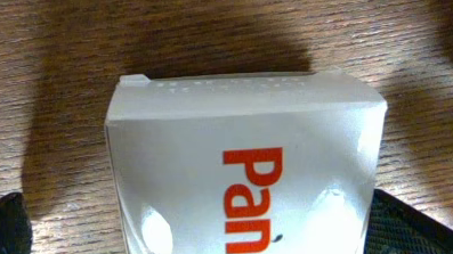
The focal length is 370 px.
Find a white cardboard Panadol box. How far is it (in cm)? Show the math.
Location: (244, 152)
Opposite edges: (115, 178), (373, 178)
Size in the image = 373 - 115 = 258 px
True size ~ 4.8 cm
Distance from the camera = focal length * true size / size in the image = 370 * 4.8 / 258 = 6.9 cm
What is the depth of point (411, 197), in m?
0.105
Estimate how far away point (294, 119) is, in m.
0.064
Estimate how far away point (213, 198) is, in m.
0.067
